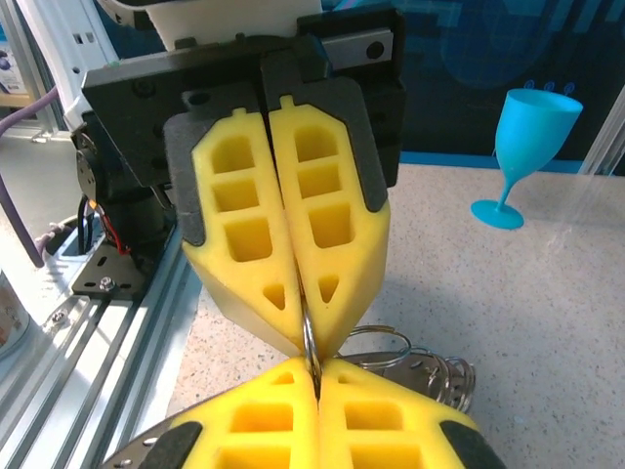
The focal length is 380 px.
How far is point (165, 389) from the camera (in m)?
0.310
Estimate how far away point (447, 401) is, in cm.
30.8
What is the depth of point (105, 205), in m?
0.376
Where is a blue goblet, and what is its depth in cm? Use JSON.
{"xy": [537, 121], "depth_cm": 43.6}
